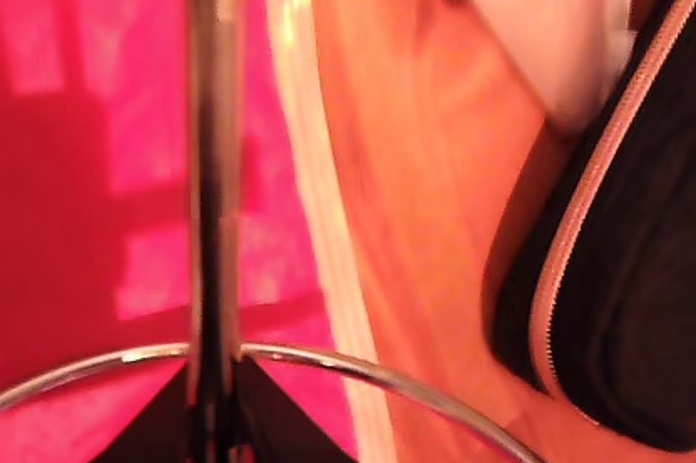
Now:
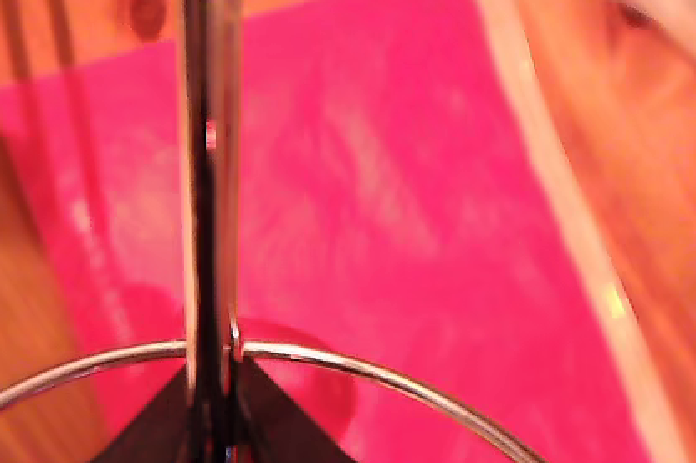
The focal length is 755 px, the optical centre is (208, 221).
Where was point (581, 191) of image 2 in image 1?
[348, 213]
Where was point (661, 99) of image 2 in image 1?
[460, 100]
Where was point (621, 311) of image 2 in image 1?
[365, 347]
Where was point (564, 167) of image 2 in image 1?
[333, 186]
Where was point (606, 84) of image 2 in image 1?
[402, 80]
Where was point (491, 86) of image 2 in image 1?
[261, 82]
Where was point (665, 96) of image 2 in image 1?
[465, 96]
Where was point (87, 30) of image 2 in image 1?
out of view
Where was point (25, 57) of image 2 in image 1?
out of view
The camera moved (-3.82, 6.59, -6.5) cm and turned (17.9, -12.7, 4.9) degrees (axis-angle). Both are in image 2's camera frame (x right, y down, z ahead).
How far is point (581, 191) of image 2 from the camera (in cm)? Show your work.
Match in image 1: (348, 213)
Lens distortion: small
Corrected for the turn = (348, 213) rotated by (-17.9, 12.7, -4.9) degrees = (554, 444)
Shift in y = 444 - 191 = 253 px
Pixels from centre = 444 - 221 = 223 px
Depth = (focal length * move down - pixels from centre * move ahead) / shift = (755 * 6.59 - 223 * (-6.5)) / 253 = (4975.45 - (-1449.5)) / 253 = 6424.95 / 253 = 25.4 cm
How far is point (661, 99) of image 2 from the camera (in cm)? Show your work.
Match in image 1: (460, 100)
Lens distortion: small
Corrected for the turn = (460, 100) rotated by (-17.9, 12.7, -4.9) degrees = (661, 307)
Shift in y = 307 - 99 = 208 px
Pixels from centre = 307 - 221 = 86 px
Depth = (focal length * move down - pixels from centre * move ahead) / shift = (755 * 6.59 - 86 * (-6.5)) / 208 = (4975.45 - (-559)) / 208 = 5534.45 / 208 = 26.6 cm
